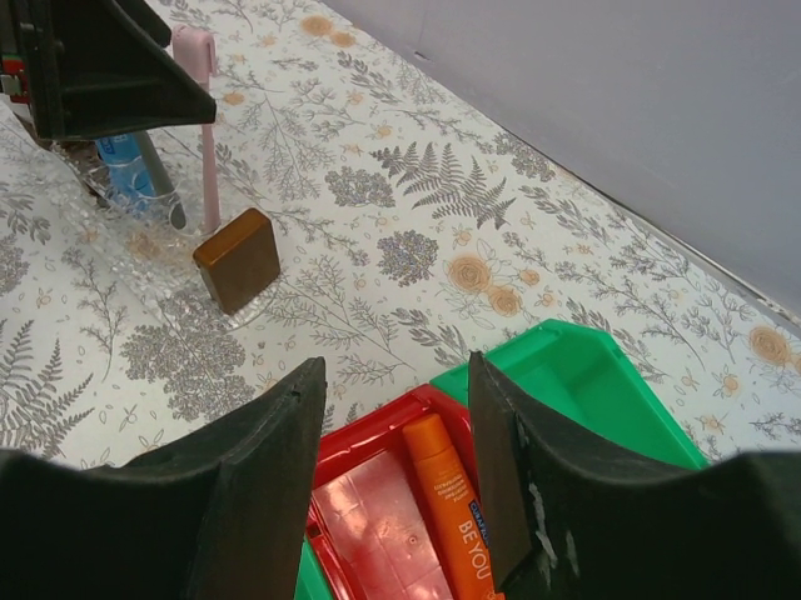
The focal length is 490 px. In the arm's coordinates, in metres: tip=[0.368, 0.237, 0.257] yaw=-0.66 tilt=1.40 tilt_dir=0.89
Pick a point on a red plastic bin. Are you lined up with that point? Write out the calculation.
Red plastic bin: pixel (368, 500)
Going straight down, the gripper lands at: (363, 496)
Gap right in the picture ≈ 0.004 m
Gap up in the picture ≈ -0.003 m
Picture right, in the arm's axes = (cos(yaw), sin(yaw)) = (cos(-0.66), sin(-0.66)) = (0.790, -0.613)
Picture up, in the arm's axes = (-sin(yaw), cos(yaw)) = (0.613, 0.790)
Move = gap right × picture right + gap up × picture up = 0.004 × (0.790, -0.613) + (-0.003) × (0.613, 0.790) = (0.001, -0.005) m
Goal = tip + move = (0.368, 0.237) + (0.001, -0.005) = (0.369, 0.232) m
Distance to move = √(0.001² + (-0.005)²) = 0.005 m
Lined up (within 0.02 m)? 0.005 < 0.02, so yes
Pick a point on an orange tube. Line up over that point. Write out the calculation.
Orange tube: pixel (452, 499)
Going straight down, the gripper lands at: (363, 496)
Gap right in the picture ≈ 0.056 m
Gap up in the picture ≈ -0.007 m
Picture right, in the arm's axes = (cos(yaw), sin(yaw)) = (cos(-0.66), sin(-0.66)) = (0.790, -0.613)
Picture up, in the arm's axes = (-sin(yaw), cos(yaw)) = (0.613, 0.790)
Move = gap right × picture right + gap up × picture up = 0.056 × (0.790, -0.613) + (-0.007) × (0.613, 0.790) = (0.040, -0.040) m
Goal = tip + move = (0.368, 0.237) + (0.040, -0.040) = (0.408, 0.197) m
Distance to move = √(0.040² + (-0.040)²) = 0.057 m
Already lined up (within 0.02 m)? 0.057 ≥ 0.02, so no
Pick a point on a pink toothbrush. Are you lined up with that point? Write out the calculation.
Pink toothbrush: pixel (193, 53)
Going straight down, the gripper lands at: (363, 496)
Gap right in the picture ≈ -0.116 m
Gap up in the picture ≈ 0.211 m
Picture right, in the arm's axes = (cos(yaw), sin(yaw)) = (cos(-0.66), sin(-0.66)) = (0.790, -0.613)
Picture up, in the arm's axes = (-sin(yaw), cos(yaw)) = (0.613, 0.790)
Move = gap right × picture right + gap up × picture up = -0.116 × (0.790, -0.613) + 0.211 × (0.613, 0.790) = (0.038, 0.238) m
Goal = tip + move = (0.368, 0.237) + (0.038, 0.238) = (0.406, 0.475) m
Distance to move = √(0.038² + 0.238²) = 0.241 m
Lined up (within 0.02 m)? 0.241 ≥ 0.02, so no
